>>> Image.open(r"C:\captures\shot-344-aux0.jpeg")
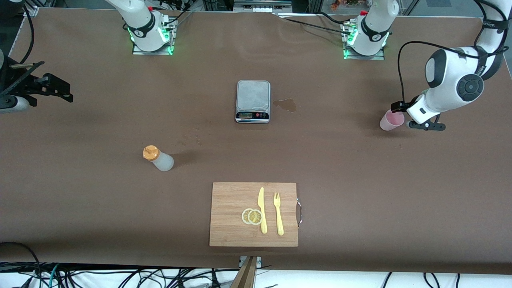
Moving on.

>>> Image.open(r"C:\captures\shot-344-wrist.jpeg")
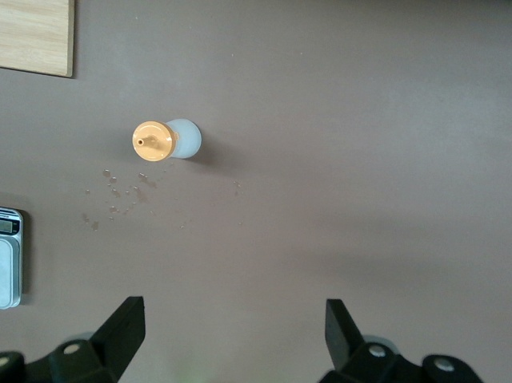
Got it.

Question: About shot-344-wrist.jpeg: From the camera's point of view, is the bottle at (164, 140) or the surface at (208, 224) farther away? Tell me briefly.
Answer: Farther: the surface at (208, 224)

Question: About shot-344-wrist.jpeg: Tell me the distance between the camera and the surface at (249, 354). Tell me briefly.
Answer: 64.6 cm, roughly.

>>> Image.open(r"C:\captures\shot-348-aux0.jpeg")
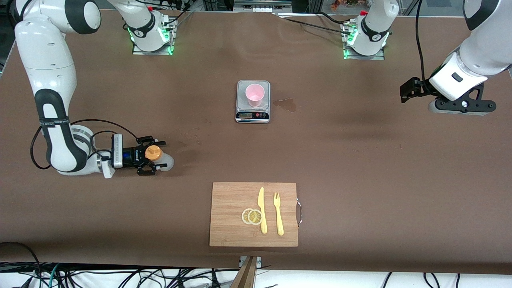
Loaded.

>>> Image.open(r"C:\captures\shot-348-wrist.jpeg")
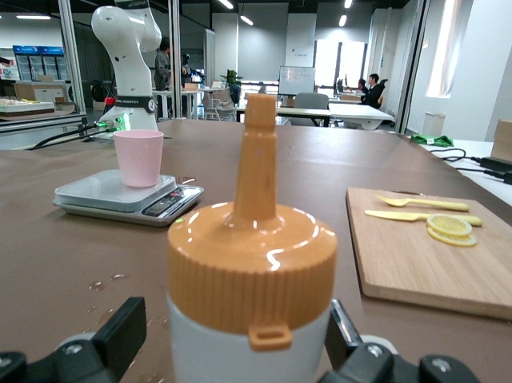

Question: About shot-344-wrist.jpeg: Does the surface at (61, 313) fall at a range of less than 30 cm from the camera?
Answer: nope

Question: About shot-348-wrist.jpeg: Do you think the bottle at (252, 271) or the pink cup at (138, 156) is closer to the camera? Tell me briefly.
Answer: That's the bottle.

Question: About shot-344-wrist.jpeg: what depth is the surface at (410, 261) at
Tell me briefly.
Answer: It's 60.3 cm away.

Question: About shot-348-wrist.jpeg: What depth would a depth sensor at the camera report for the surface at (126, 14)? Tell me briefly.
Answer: Close to 88.6 cm.

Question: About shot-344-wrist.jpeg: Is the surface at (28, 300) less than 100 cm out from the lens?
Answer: yep

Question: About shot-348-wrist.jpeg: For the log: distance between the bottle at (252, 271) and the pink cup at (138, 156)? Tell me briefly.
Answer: It's about 43.8 cm.

